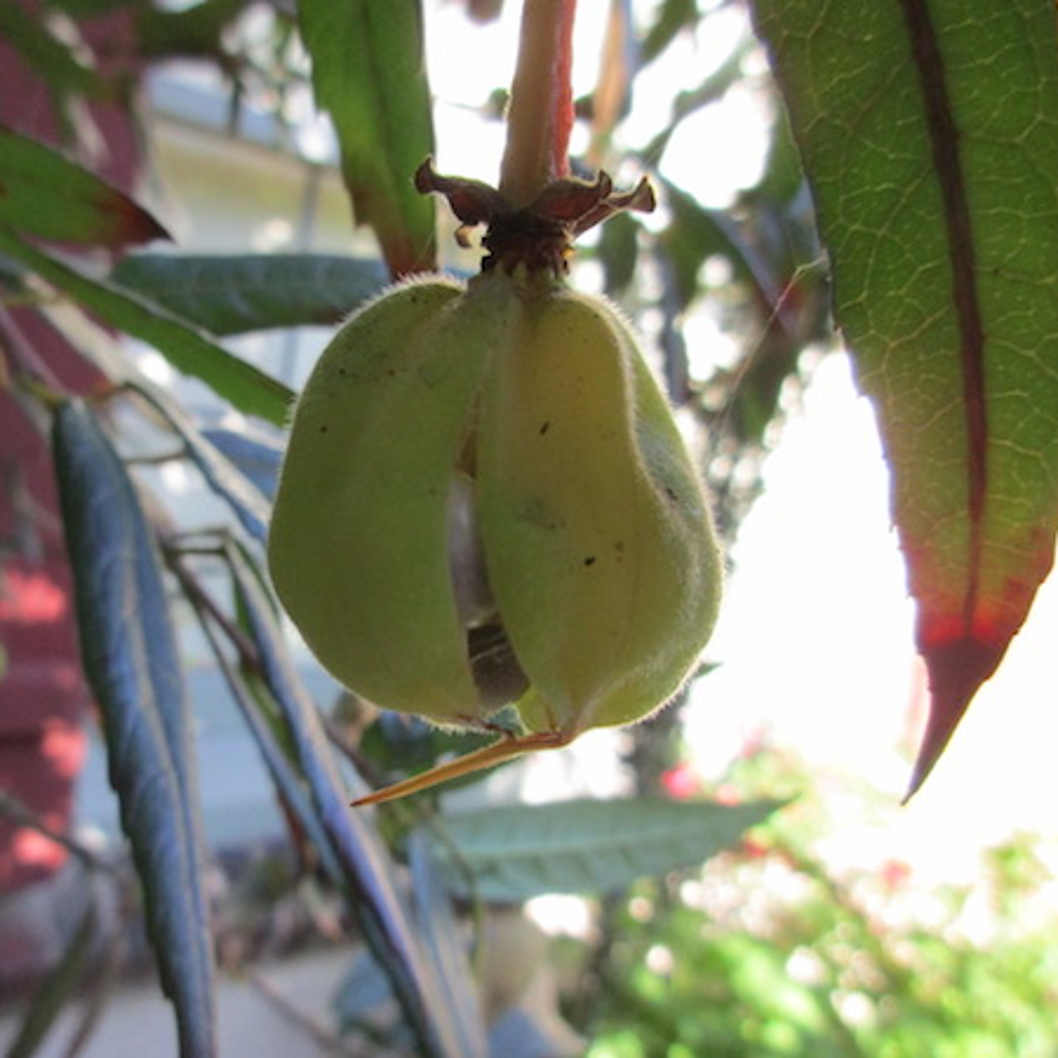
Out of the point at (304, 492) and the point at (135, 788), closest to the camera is the point at (304, 492).
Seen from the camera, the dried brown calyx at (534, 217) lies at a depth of 3 inches.
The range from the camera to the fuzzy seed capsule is 3 inches.
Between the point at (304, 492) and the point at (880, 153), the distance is 1 inch.
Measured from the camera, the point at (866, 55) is 3 inches away.
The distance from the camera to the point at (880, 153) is 3 inches.
